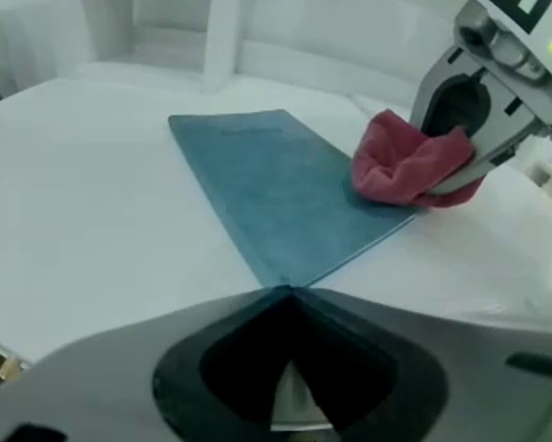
In this picture, how far from the camera is the spot at (168, 112), in cm? No need to be exact. Write numbers in words.
Answer:
twenty-six centimetres
From where this photo was taken, how far away is the spot at (173, 292), in cm? No need to be exact. Write numbers in words.
Answer:
eleven centimetres
Which is farther away in this picture, the spot at (293, 297) or the spot at (125, 39)?
Answer:
the spot at (125, 39)
Give the 3D distance separating the spot at (168, 112) and the spot at (293, 297). Report lengths in cm. No need to be exact. Write numbers in words.
Answer:
twenty-six centimetres
